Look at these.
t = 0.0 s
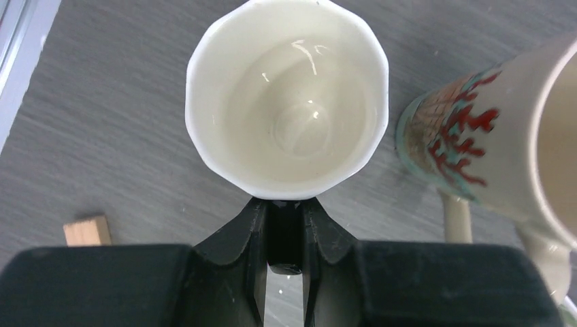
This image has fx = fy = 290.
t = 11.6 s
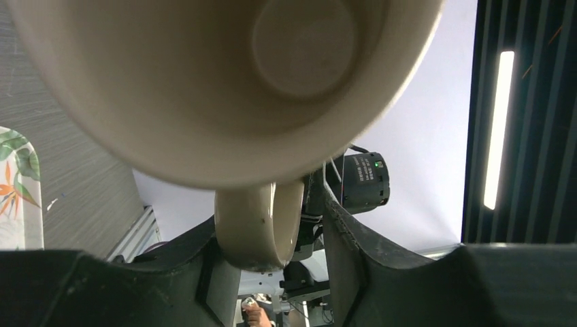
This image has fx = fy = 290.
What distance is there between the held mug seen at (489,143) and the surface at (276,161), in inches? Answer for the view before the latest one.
3.6
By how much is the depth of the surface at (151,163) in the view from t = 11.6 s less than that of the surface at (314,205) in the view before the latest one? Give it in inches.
2.5
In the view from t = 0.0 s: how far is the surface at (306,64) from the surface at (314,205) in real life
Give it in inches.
2.5
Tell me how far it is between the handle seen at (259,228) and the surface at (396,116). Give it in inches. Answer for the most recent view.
31.2
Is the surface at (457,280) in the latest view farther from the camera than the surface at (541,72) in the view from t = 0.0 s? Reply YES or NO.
NO.
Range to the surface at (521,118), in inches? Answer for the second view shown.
79.5
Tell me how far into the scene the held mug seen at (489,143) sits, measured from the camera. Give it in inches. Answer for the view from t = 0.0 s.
4.7
